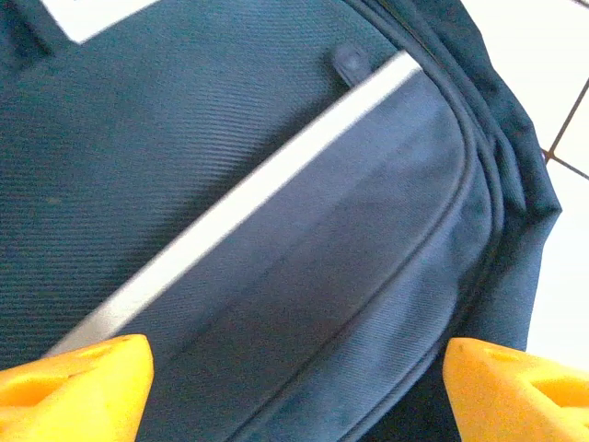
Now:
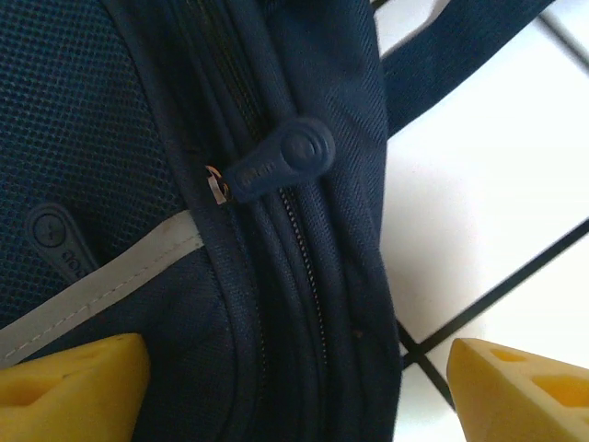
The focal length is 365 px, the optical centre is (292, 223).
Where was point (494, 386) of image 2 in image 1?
on the gripper
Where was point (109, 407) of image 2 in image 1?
on the gripper
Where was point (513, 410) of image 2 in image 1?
on the gripper
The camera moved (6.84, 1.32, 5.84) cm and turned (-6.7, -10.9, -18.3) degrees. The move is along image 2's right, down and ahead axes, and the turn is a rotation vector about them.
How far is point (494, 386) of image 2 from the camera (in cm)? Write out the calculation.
Match in image 1: it moves with the camera, so can't triangulate
Estimated depth ≈ 7.4 cm
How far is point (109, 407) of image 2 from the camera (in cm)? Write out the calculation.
Match in image 1: it moves with the camera, so can't triangulate
Estimated depth ≈ 7.6 cm
